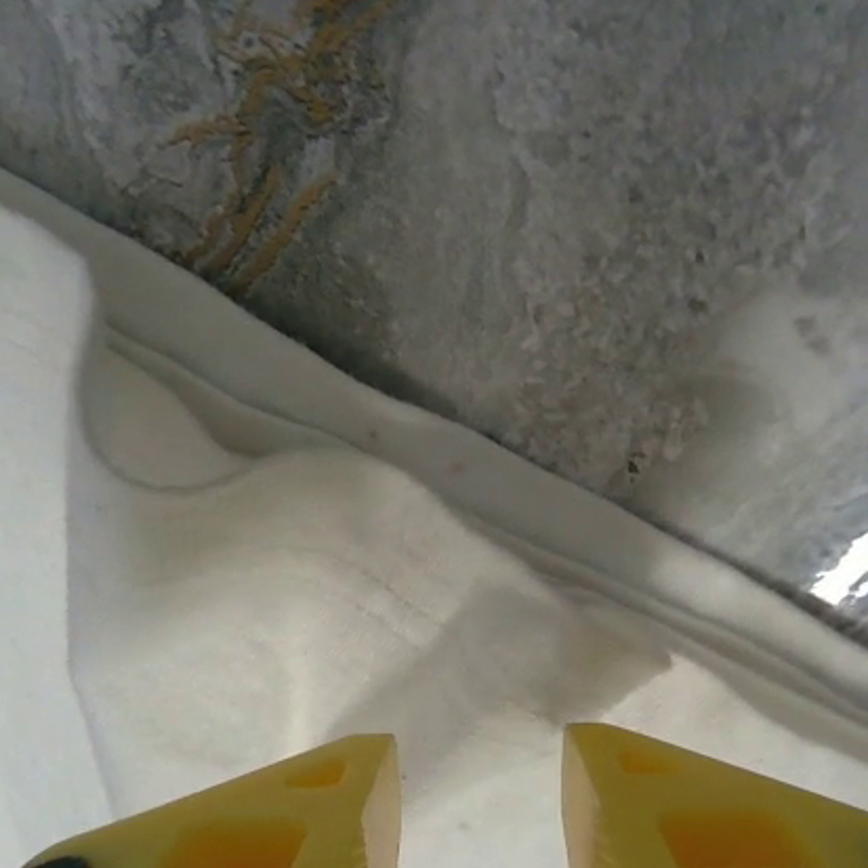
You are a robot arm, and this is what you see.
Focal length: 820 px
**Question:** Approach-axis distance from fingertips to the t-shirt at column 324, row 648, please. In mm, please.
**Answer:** 23

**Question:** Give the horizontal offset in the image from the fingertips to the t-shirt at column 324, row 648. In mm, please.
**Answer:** 21 left

